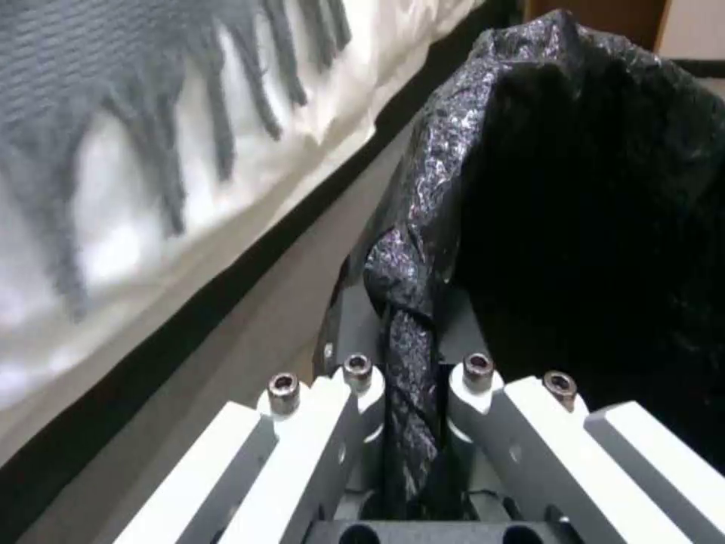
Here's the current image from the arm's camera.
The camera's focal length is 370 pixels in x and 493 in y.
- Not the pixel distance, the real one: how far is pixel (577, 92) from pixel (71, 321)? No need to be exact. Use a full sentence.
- The Euclidean distance from pixel (577, 92) to pixel (71, 321) measures 324 mm.
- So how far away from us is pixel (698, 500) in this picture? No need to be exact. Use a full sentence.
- Pixel (698, 500) sits 60 mm from the camera.
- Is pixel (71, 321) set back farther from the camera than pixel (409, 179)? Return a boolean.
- True
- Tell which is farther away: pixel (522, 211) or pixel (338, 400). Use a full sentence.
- Of pixel (522, 211) and pixel (338, 400), the one sitting further away is pixel (522, 211).
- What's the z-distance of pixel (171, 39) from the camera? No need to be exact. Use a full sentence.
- The distance from the camera to pixel (171, 39) is 293 mm.
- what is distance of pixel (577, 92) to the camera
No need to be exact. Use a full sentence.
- Along the camera's viewing axis, pixel (577, 92) is 139 mm out.
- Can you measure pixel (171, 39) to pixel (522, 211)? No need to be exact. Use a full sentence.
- In the real scene, pixel (171, 39) and pixel (522, 211) are separated by 285 mm, point to point.
